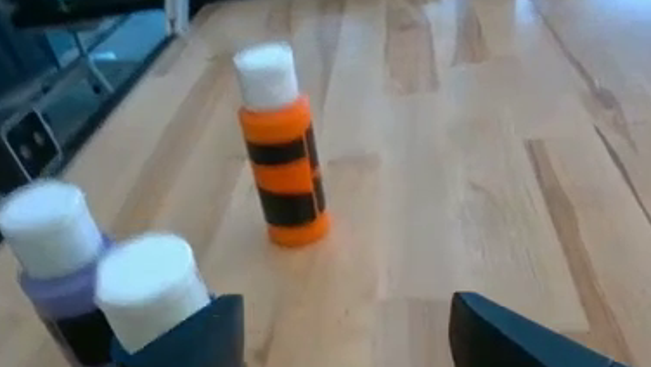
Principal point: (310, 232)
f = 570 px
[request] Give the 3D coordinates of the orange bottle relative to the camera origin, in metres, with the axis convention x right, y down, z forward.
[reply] (-0.013, -0.047, 0.255)
